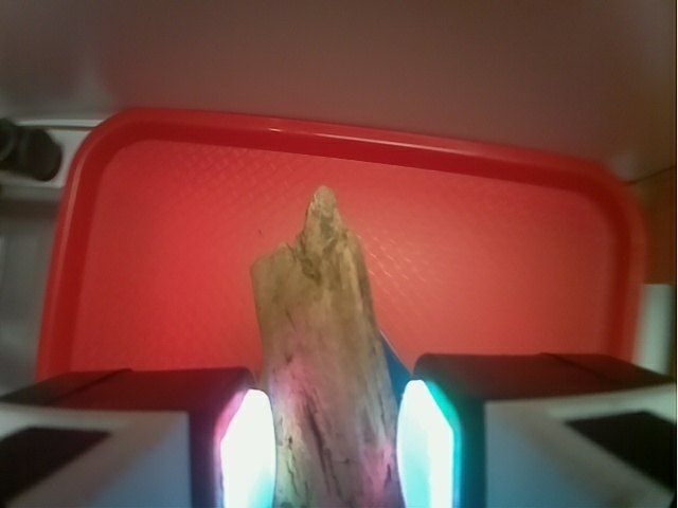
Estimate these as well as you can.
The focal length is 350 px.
(1) Quick one: depth of pixel column 653, row 228? Tell me briefly.
Solution: The distance from the camera to pixel column 653, row 228 is 0.233 meters.
(2) In this picture, how far from the camera is pixel column 640, row 248? Tell me briefly.
Solution: The distance between the lens and pixel column 640, row 248 is 0.232 meters.
(3) Please report the distance between the lens and pixel column 228, row 191. Tell me briefly.
Solution: Pixel column 228, row 191 is at a depth of 0.254 meters.
